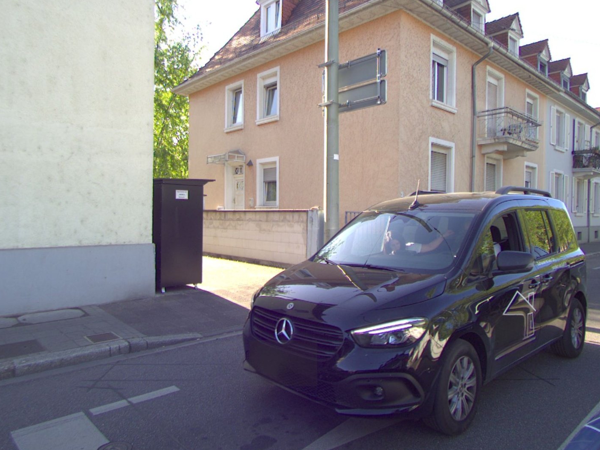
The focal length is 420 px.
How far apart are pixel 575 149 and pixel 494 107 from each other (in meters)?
12.3

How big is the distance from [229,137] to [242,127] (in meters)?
1.00

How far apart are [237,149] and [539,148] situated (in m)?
13.9

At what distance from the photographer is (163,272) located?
7249 mm

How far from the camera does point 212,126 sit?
749 inches

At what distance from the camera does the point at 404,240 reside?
5.04 metres

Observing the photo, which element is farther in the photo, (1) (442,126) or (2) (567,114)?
(2) (567,114)

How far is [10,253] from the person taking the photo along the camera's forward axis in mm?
5463

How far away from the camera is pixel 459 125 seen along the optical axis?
14891 millimetres

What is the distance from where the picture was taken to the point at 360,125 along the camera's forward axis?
43.7ft

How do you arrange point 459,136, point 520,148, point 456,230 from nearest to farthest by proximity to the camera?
point 456,230 < point 459,136 < point 520,148

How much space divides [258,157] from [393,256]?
13092 millimetres

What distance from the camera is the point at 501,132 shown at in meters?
15.5

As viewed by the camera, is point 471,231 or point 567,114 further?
point 567,114

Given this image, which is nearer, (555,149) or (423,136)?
(423,136)

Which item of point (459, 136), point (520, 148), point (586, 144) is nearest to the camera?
point (459, 136)

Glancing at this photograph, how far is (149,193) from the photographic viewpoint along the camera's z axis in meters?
6.96

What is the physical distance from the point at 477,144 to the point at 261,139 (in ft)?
26.1

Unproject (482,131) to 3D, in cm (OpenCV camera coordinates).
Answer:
(662, -330, 1619)

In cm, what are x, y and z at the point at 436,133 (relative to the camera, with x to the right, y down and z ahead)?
(430, -281, 1390)

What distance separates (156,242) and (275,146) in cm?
952

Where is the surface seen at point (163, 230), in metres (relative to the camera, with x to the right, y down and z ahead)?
(-2.36, 0.09, 7.10)

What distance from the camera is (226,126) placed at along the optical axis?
18.1 meters
